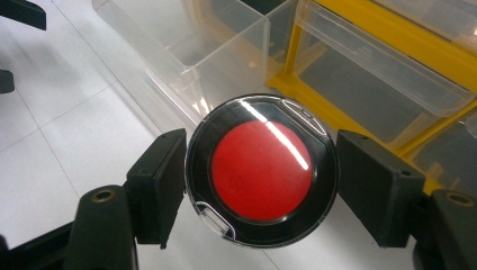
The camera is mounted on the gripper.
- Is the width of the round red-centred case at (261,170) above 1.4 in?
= Yep
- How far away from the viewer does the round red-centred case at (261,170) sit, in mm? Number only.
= 82
